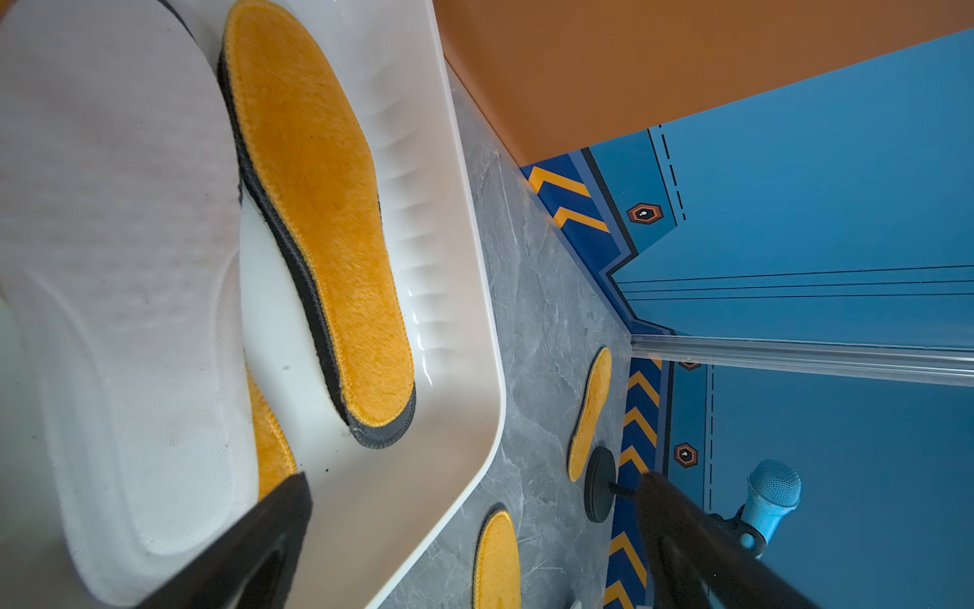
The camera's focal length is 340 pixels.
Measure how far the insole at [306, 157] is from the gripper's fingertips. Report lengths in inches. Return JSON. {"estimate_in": 7.3}
